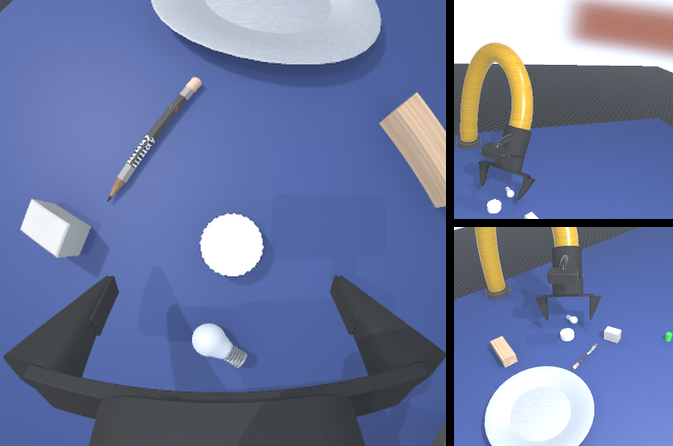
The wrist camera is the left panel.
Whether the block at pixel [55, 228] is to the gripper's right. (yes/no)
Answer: No.
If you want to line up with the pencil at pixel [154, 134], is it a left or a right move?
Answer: Left.
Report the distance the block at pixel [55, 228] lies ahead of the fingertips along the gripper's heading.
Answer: 2.4 cm.
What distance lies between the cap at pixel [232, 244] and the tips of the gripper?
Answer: 3.3 cm.
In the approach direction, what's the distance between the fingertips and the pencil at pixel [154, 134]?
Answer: 7.4 cm.
